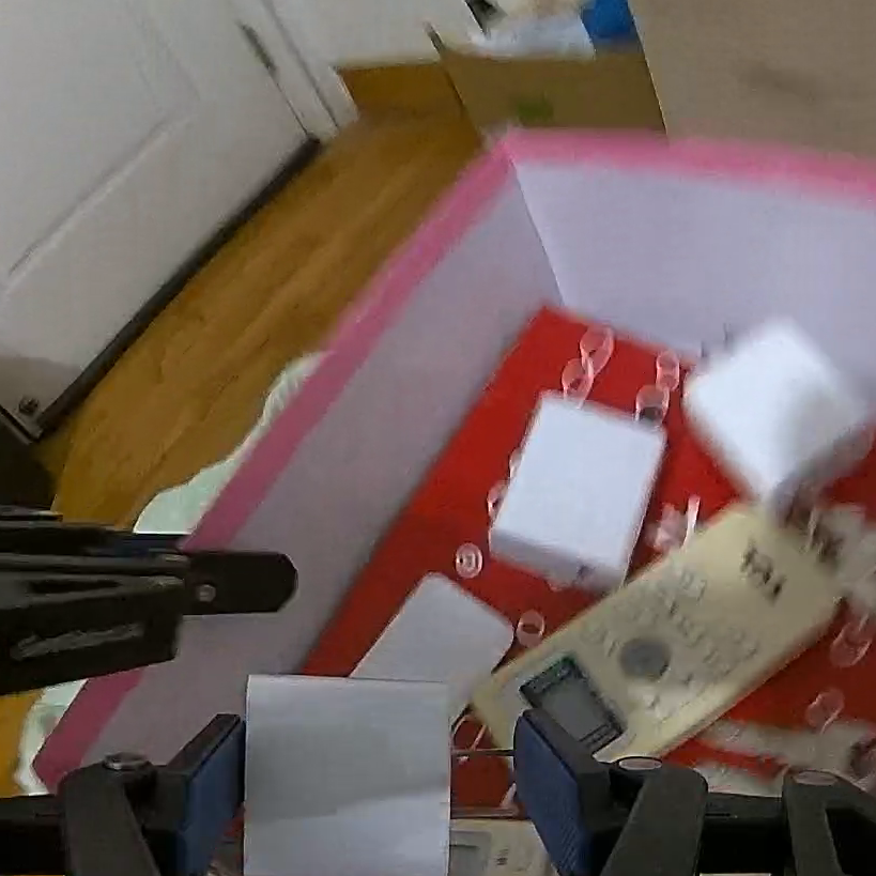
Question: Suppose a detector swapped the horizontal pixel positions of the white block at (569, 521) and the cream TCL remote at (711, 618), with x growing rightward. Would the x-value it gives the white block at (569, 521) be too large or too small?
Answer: too large

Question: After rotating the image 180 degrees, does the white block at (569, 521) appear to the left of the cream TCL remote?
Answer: no

